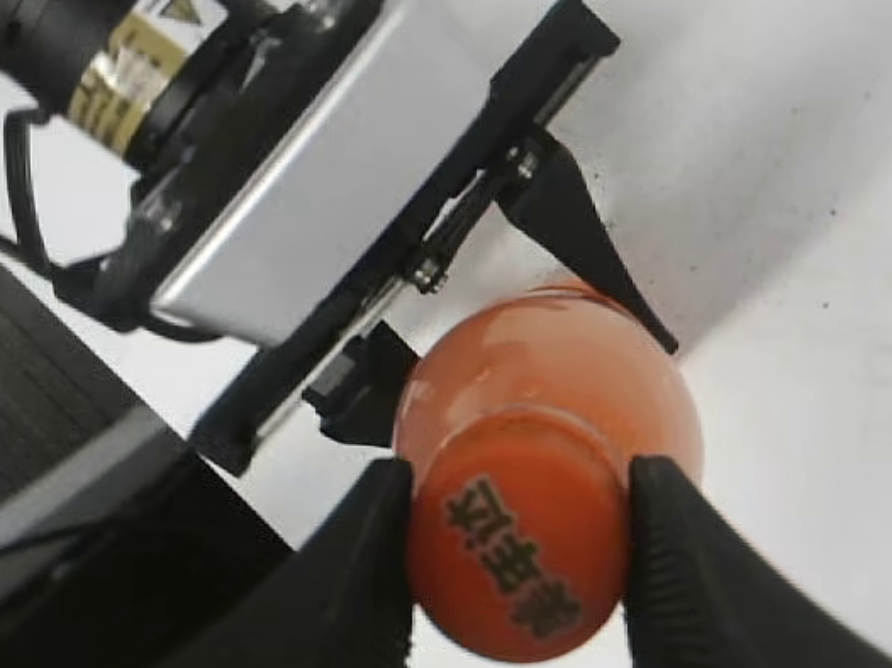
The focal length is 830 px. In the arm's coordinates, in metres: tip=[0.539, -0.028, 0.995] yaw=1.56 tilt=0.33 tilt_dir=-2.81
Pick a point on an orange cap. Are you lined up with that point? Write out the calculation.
Orange cap: pixel (523, 555)
Spot straight below the gripper: (523, 523)
Error right in the image ≈ 0.002 m
Error up in the image ≈ 0.002 m
Image right, in the arm's axes = (cos(yaw), sin(yaw)) = (cos(1.56), sin(1.56)) = (0.011, 1.000)
Image up, in the arm's axes = (-sin(yaw), cos(yaw)) = (-1.000, 0.011)
Move = error right × image right + error up × image up = 0.002 × (0.011, 1.000) + 0.002 × (-1.000, 0.011) = (-0.002, 0.002) m
Target = tip + move = (0.539, -0.028) + (-0.002, 0.002) = (0.537, -0.026) m
Length of the move = √((-0.002)² + 0.002²) = 0.003 m
Lined up (within 0.02 m)? 0.003 < 0.02, so yes
